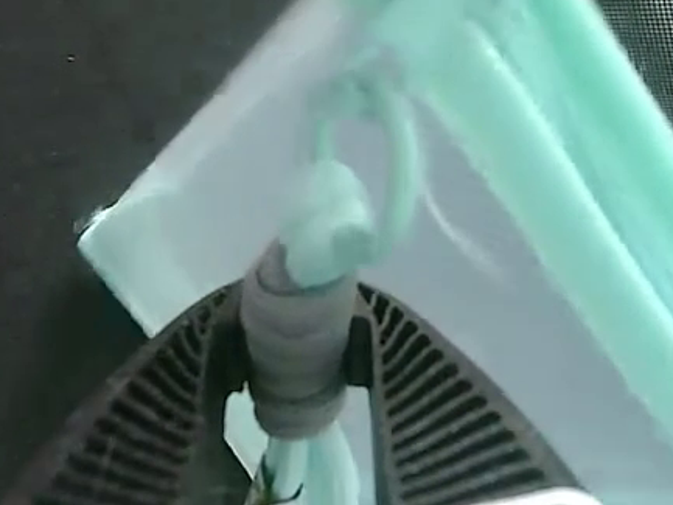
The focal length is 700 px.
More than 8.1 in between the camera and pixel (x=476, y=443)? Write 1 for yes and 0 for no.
0
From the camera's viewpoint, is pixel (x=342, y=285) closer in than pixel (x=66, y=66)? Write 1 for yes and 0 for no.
1
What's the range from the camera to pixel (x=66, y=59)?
11.4 in or so.
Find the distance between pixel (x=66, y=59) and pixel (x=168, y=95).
It comes to 1.7 in.
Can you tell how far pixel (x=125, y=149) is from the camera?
It's 11.1 in away.
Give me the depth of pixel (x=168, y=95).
11.9 in from the camera.
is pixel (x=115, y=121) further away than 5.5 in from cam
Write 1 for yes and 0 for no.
1
